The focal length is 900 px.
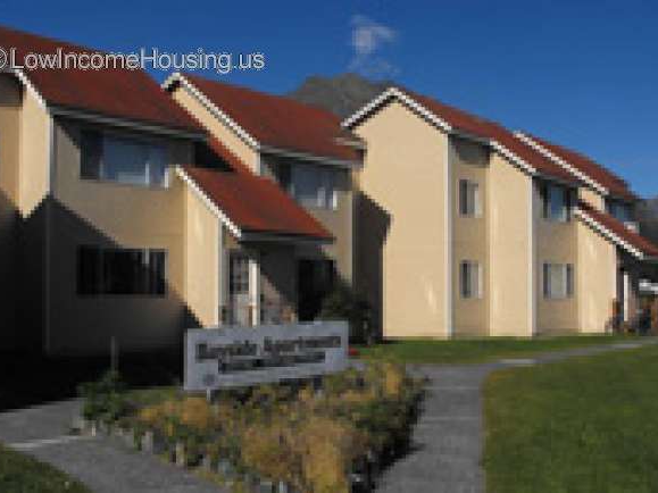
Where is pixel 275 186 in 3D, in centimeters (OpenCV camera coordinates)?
(-157, -176, 2641)

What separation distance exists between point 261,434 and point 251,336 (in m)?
2.87

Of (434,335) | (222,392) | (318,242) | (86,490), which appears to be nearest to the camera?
(86,490)

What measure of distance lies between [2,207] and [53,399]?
26.2 feet

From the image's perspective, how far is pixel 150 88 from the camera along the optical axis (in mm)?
25257

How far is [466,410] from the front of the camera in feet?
47.7

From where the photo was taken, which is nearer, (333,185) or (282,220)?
(282,220)

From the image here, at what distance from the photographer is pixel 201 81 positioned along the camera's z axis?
97.2ft

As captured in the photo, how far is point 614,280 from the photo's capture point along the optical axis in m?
34.8

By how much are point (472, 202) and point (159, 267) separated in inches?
524

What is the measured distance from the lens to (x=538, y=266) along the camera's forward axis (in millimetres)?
32529

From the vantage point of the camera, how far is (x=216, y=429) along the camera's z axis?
1095 centimetres

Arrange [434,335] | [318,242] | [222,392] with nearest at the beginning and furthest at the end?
[222,392] → [318,242] → [434,335]

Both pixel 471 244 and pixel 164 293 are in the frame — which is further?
pixel 471 244

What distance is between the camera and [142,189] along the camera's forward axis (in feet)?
74.9

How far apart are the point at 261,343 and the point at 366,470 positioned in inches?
139

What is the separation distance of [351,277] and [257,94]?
7652mm

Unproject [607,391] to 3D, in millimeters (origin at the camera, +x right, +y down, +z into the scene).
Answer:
(5036, 2620, 16197)

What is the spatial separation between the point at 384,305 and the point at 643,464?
21729 millimetres

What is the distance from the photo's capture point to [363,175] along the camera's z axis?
3278cm

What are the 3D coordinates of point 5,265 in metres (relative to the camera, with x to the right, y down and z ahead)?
(-7.64, 0.44, 21.19)

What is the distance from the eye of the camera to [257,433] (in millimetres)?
10301

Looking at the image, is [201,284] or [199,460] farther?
[201,284]
